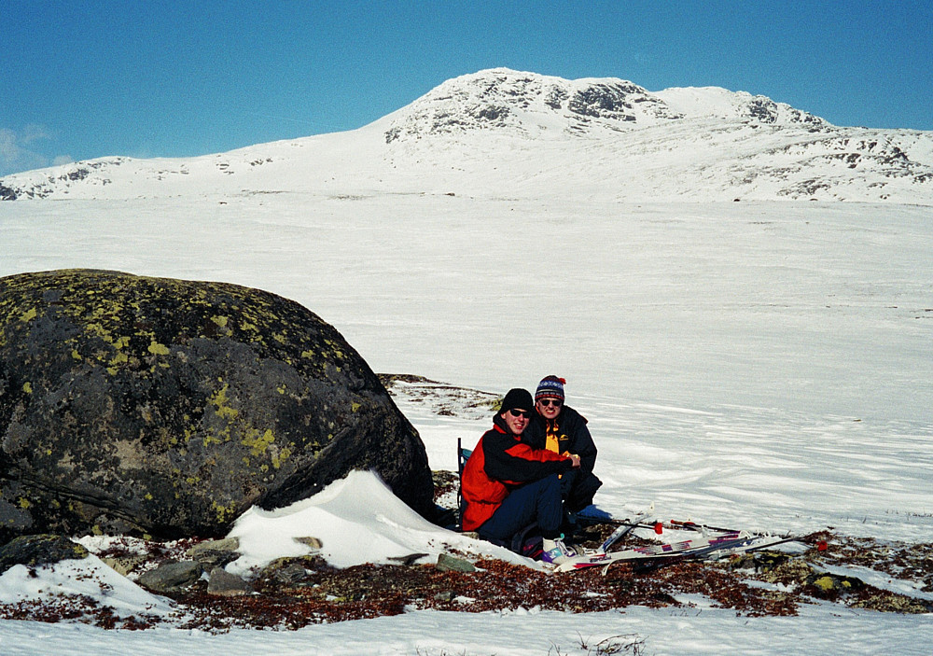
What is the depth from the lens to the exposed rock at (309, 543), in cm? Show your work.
Edges: (293, 538), (323, 544)
True size parallel to the image plane ≈ 22.0 cm
Apparent size = √((323 − 293)² + (544 − 538)²) = 31 px
Focal length ≈ 730 px
Distance from the camera = focal length × true size / apparent size = 730 × 22.0 / 31 = 518.1 cm
